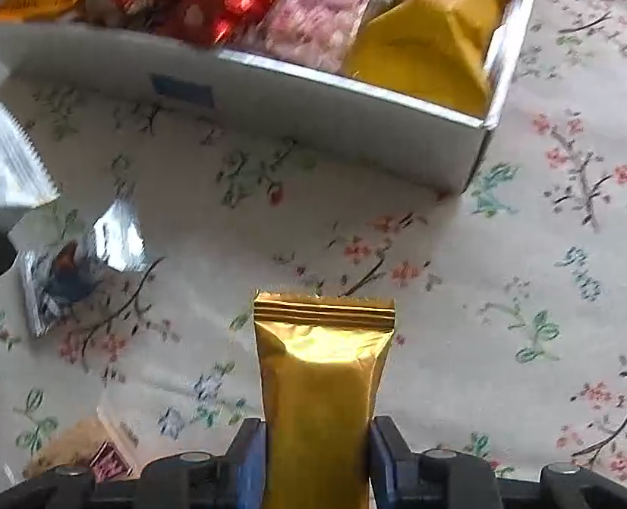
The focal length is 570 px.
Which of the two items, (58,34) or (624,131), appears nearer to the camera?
(58,34)

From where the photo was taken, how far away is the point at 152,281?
0.215 meters

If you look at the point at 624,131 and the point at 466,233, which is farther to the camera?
the point at 624,131

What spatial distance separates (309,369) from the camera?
0.139 m

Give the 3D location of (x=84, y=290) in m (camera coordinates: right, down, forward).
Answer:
(-0.088, 0.013, 0.205)

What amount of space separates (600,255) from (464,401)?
88 millimetres

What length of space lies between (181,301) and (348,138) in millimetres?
90

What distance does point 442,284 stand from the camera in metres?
0.212

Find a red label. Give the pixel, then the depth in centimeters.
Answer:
[111, 463], 16.2 centimeters

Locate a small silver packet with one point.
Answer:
(79,265)

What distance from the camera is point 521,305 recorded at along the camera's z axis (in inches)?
8.19

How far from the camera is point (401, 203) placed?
8.88 inches

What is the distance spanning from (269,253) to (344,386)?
90mm

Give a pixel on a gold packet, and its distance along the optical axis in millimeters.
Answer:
[318, 416], 134 millimeters

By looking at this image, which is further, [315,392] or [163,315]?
[163,315]

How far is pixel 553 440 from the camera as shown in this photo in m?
0.186

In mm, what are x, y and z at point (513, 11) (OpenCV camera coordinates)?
(85, -106, 217)

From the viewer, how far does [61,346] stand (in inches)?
8.11

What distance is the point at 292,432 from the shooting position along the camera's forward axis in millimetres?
133

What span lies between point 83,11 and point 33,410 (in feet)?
0.554
